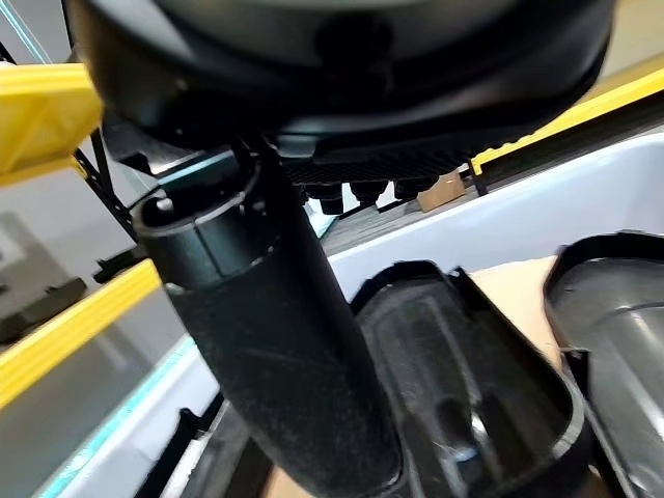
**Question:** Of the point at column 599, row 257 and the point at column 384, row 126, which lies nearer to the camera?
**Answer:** point at column 384, row 126

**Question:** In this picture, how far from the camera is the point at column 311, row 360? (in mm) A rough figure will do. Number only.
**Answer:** 67

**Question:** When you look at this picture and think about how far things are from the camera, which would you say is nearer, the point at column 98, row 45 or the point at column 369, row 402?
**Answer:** point at column 98, row 45

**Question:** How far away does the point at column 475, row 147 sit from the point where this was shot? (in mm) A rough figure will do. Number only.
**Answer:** 69

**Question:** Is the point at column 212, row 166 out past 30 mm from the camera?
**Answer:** yes

